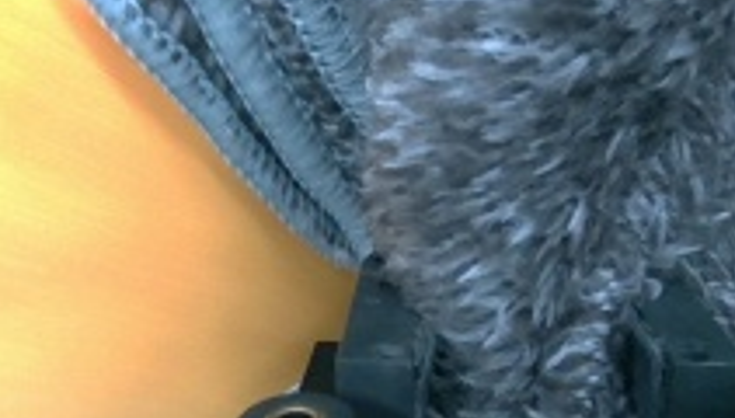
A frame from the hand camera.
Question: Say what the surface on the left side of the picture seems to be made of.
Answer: It looks like smooth, light yellow-orange wood.

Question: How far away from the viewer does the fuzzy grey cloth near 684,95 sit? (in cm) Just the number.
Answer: 8.1

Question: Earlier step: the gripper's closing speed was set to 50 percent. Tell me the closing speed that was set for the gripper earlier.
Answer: The gripper's closing speed was set to 50 percent.

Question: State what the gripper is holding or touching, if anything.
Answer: The gripper has a fuzzy grey fabric item between its dark jaws.

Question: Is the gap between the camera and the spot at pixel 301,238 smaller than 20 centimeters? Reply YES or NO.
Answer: YES

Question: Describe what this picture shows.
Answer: A close-up shows fluffy grey fabric with blue-grey stitched edges between dark gripper jaws, over a yellow-orange surface.

